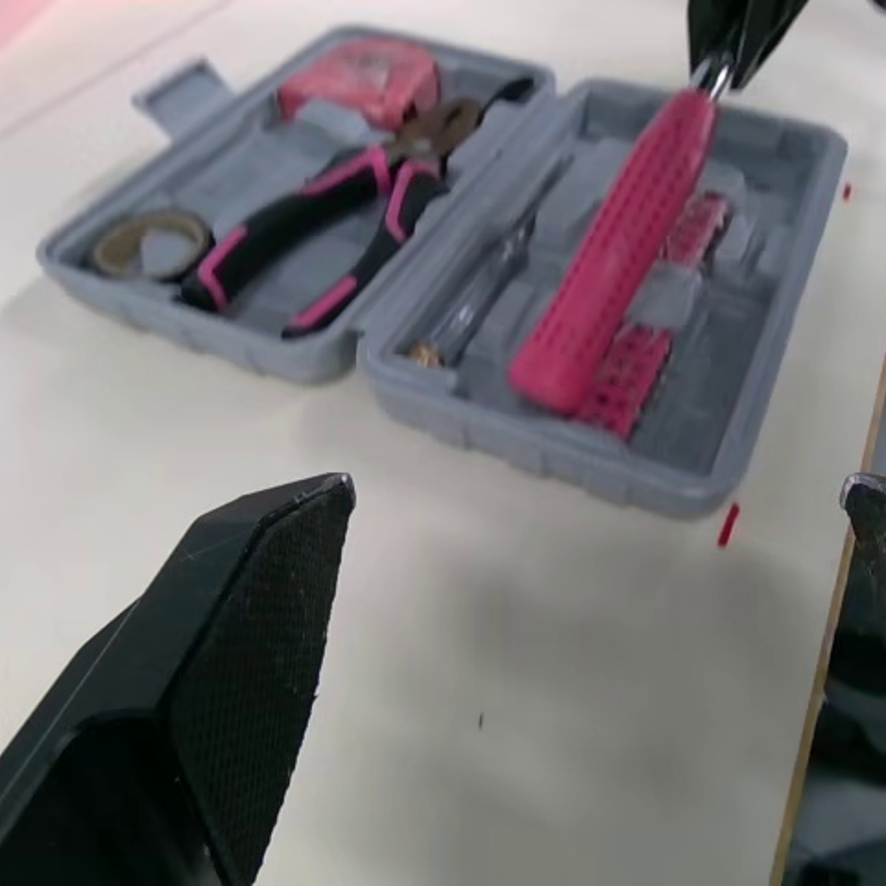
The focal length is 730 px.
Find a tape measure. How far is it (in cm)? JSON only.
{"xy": [357, 74], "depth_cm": 32.5}
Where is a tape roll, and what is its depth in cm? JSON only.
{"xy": [148, 244], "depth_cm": 26.5}
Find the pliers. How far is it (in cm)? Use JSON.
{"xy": [312, 213], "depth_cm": 27.0}
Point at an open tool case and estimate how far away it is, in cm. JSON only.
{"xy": [497, 432], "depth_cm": 20.4}
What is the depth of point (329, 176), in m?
0.275
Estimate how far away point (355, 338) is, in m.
0.234
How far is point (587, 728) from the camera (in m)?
0.170
